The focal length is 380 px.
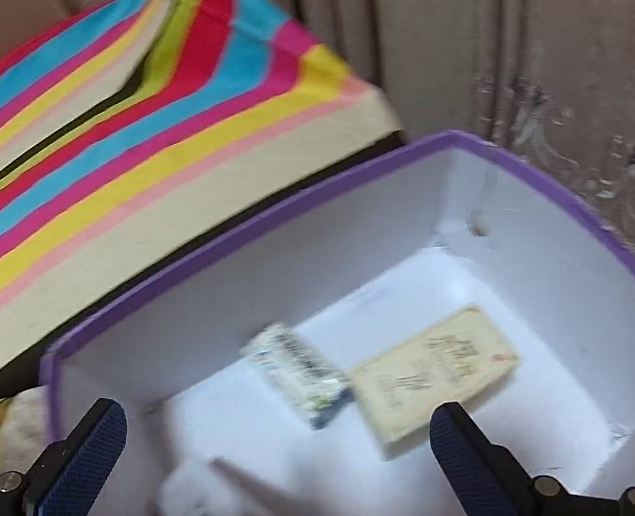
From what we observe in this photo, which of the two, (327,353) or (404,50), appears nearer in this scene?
(327,353)

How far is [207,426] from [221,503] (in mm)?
84

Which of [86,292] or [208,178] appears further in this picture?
[208,178]

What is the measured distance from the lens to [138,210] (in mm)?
239

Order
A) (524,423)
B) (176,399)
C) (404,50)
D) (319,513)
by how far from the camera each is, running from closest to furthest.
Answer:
(319,513)
(524,423)
(176,399)
(404,50)

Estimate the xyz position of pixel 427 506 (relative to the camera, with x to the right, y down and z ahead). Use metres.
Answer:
(0.071, 0.147, 0.187)

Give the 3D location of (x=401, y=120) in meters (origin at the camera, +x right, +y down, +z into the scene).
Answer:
(0.181, -0.290, 0.752)

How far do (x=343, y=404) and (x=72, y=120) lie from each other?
483 millimetres

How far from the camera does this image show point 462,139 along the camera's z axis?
9.40 inches

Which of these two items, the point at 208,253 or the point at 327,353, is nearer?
the point at 208,253

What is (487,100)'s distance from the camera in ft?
2.58

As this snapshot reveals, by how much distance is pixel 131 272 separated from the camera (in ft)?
0.66

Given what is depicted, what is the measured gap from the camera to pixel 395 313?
282 mm

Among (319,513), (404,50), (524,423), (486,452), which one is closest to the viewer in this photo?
(486,452)

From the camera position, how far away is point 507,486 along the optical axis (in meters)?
0.07

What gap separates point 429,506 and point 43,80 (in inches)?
28.35

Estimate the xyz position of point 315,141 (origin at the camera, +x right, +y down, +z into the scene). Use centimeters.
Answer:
(0.0, -8.4, 26.4)

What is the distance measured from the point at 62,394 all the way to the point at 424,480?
0.705 ft

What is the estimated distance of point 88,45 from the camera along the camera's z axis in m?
0.46

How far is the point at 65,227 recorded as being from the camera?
0.796 feet

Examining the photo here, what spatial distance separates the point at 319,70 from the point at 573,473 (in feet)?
1.22

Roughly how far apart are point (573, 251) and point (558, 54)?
56.0 centimetres

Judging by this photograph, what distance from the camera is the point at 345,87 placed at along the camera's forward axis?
0.30 meters
